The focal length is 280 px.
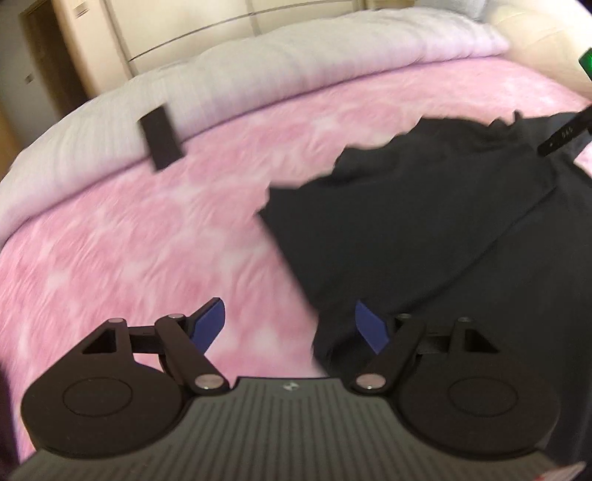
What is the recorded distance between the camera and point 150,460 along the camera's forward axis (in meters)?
0.03

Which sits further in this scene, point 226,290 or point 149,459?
point 226,290

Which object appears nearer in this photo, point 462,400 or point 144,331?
point 462,400

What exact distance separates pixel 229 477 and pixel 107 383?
0.04 m

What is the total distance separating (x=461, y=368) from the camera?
0.181 ft

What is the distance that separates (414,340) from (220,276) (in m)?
0.21

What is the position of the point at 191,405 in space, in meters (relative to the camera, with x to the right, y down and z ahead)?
(-0.022, 0.034, 0.048)

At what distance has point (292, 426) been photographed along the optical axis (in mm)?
44

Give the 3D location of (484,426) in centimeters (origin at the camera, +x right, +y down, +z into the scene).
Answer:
(3.8, 3.7, 3.6)

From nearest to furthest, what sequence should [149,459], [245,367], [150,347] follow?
[149,459] → [150,347] → [245,367]

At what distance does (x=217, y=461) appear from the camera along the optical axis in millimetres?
35

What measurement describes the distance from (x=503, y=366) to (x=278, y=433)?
0.194 feet

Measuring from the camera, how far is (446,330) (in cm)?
8.3

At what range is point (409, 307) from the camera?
19.1cm

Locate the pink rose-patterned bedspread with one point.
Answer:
[148,229]

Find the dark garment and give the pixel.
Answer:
[444, 229]

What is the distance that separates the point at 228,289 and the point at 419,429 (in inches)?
8.69

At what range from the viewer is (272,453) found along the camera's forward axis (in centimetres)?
3.8

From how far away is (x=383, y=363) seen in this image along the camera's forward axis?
0.07 m
